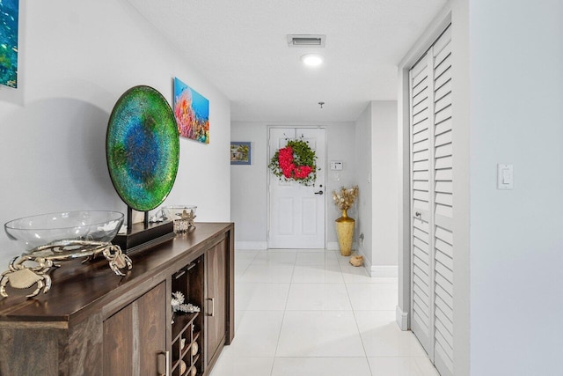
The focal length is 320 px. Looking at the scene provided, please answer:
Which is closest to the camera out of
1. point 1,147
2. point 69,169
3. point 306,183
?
point 1,147

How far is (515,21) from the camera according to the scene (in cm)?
155

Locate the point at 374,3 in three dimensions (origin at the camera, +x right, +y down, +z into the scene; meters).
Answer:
(0.53, -1.05, 1.84)

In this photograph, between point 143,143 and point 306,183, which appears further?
point 306,183

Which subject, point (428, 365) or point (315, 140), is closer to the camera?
point (428, 365)

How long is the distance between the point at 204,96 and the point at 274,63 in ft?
2.57

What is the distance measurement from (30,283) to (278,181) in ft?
15.7

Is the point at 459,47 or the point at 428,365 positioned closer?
the point at 459,47

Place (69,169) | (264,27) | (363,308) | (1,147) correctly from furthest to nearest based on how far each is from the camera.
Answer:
(363,308)
(264,27)
(69,169)
(1,147)

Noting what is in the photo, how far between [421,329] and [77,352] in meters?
2.31

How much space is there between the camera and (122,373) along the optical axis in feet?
3.45

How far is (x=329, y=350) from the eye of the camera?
7.57 feet

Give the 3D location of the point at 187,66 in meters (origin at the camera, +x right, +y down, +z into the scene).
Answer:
(-0.78, -1.01, 2.69)

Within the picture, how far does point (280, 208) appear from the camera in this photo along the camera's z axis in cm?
562

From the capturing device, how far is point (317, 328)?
2637 millimetres

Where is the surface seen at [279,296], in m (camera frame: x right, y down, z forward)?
(-0.02, 1.14, 3.39)

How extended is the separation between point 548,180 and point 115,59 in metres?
2.27

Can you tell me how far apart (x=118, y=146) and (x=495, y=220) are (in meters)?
1.79

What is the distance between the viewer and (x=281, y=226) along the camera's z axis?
222 inches

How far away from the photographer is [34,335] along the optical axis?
76 centimetres

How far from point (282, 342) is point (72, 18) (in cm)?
234

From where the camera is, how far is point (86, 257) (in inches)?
47.9

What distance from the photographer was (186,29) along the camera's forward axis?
84.3 inches
